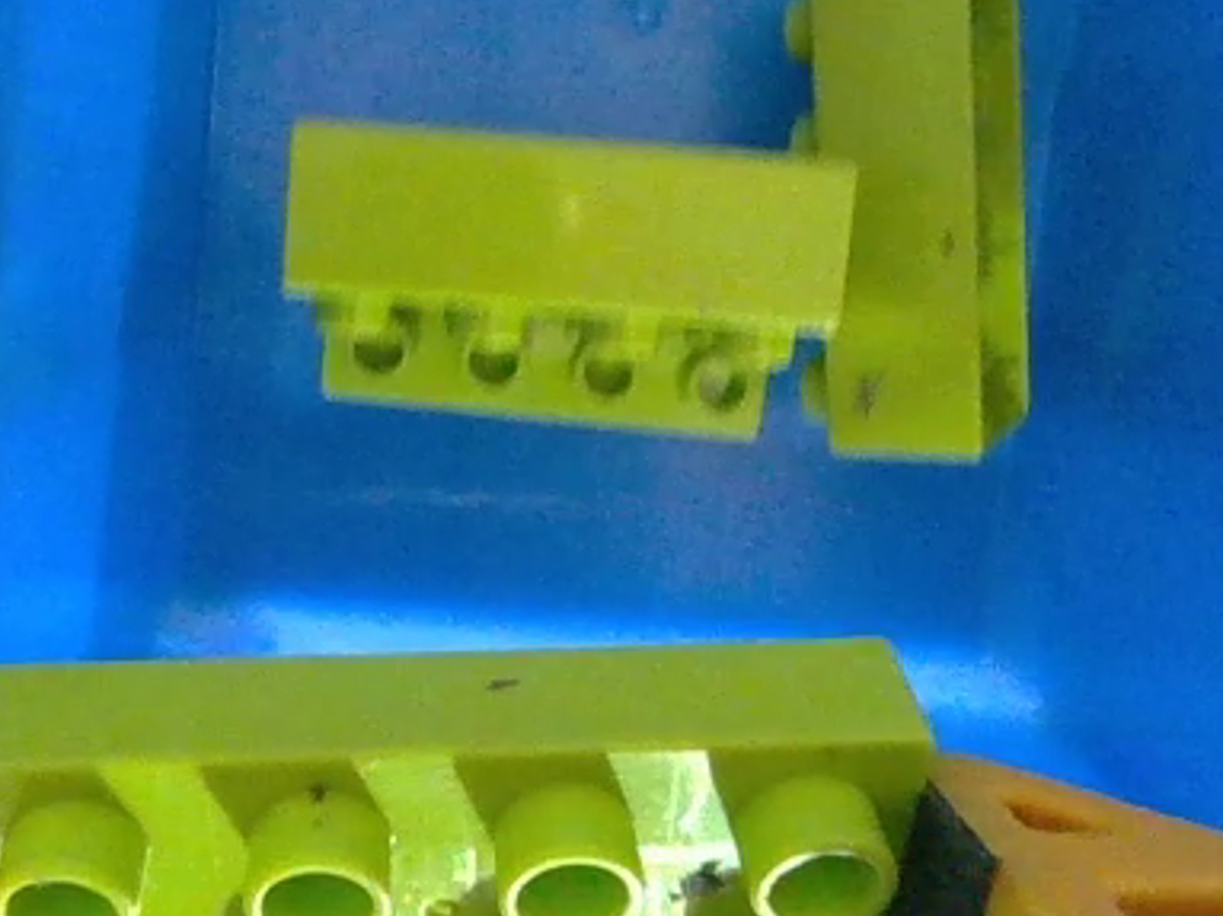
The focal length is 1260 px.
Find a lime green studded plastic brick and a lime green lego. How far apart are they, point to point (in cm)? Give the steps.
Lime green studded plastic brick: pixel (554, 279), depth: about 14.2 cm
Lime green lego: pixel (327, 866), depth: about 7.7 cm
Gap across the image: about 4.5 cm
Depth gap = 14.2 - 7.7 = 6.5 cm
Straight-line distance = sqrt(gap across the image^2 + depth gap^2) = sqrt(4.5^2 + 6.5^2) = 7.9 cm
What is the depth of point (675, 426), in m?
0.175
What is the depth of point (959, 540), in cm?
19.1
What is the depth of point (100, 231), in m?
0.138
